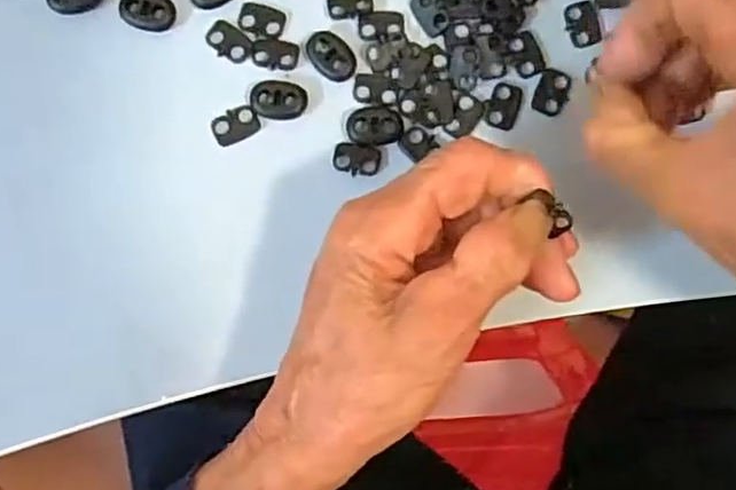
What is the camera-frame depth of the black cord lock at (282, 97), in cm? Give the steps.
Edges: (248, 100), (308, 100)
True size across the view ~ 2.3 cm
Size in the image = 308 - 248 = 60 px
Focal length ~ 750 px
Distance = focal length * true size / size in the image = 750 * 2.3 / 60 = 28.7 cm
